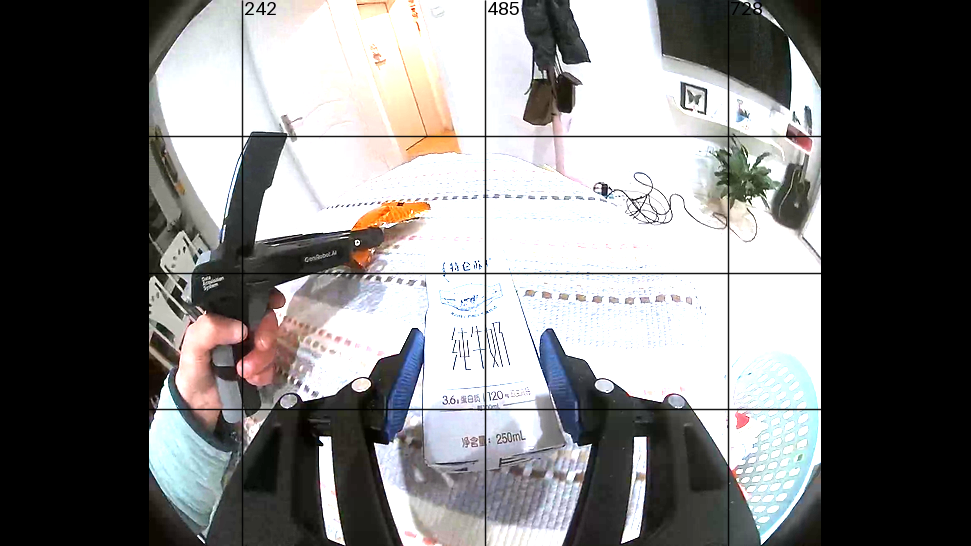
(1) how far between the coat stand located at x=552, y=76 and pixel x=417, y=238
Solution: That's roughly 116.9 centimetres.
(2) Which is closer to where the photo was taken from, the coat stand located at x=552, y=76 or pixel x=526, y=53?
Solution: The coat stand located at x=552, y=76 is the nearer one.
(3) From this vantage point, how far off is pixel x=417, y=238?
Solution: Around 26.4 centimetres.
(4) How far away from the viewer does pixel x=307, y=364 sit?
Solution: It's roughly 18.6 centimetres from the lens.
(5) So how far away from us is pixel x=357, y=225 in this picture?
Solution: Close to 23.3 centimetres.
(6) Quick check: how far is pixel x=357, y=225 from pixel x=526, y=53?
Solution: Roughly 150.3 centimetres.
